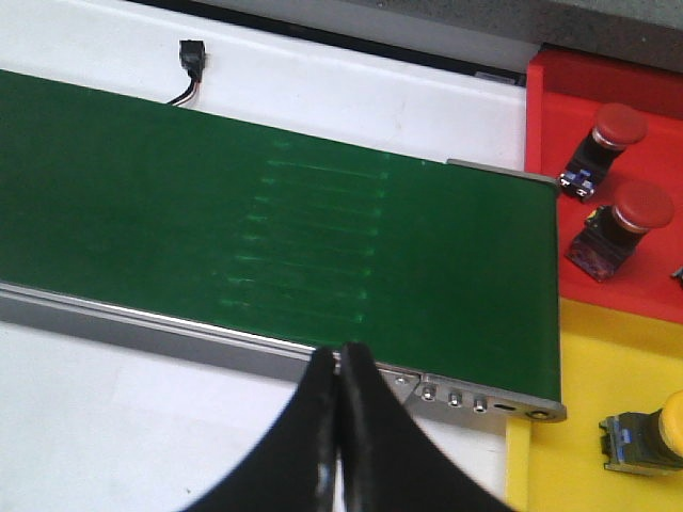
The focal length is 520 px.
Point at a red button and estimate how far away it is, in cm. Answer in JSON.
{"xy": [622, 125], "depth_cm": 37.9}
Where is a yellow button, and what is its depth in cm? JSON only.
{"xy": [672, 411], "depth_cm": 27.6}
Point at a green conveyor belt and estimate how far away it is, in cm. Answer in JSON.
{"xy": [143, 205], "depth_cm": 32.2}
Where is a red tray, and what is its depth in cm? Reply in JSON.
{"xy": [570, 84], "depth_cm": 48.7}
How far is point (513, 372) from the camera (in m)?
0.289
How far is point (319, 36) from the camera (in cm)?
51.3
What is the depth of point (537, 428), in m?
0.340
